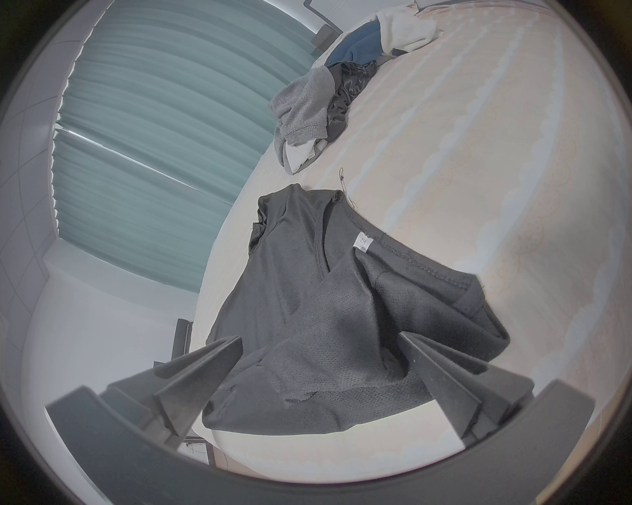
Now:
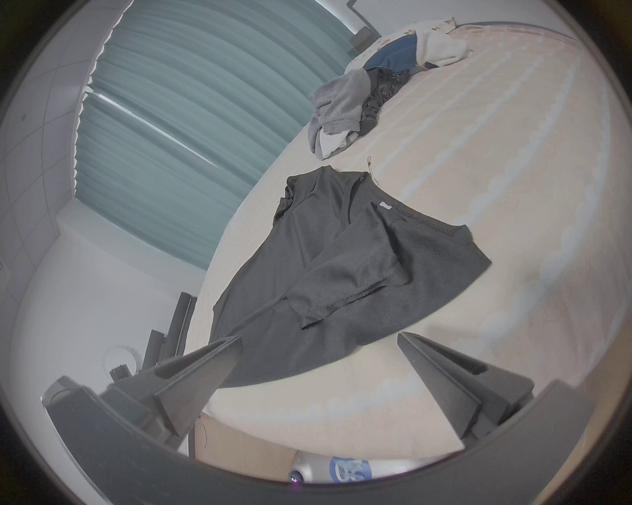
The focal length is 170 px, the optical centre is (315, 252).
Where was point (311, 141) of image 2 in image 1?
[279, 154]
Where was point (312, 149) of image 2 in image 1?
[281, 162]
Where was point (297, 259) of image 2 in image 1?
[273, 302]
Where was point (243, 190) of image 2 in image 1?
[224, 208]
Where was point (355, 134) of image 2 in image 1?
[324, 142]
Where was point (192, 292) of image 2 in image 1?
[188, 317]
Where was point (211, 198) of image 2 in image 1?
[193, 221]
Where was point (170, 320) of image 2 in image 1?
[171, 347]
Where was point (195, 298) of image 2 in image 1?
[191, 324]
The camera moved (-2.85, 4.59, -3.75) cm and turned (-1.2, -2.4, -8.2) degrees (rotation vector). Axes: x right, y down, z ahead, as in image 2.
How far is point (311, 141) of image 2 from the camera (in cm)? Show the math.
Match in image 1: (279, 154)
Lens distortion: too large to triangulate
Depth ≈ 43.6 cm
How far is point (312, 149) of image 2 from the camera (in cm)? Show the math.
Match in image 1: (281, 162)
Lens distortion: too large to triangulate
Depth ≈ 46.0 cm
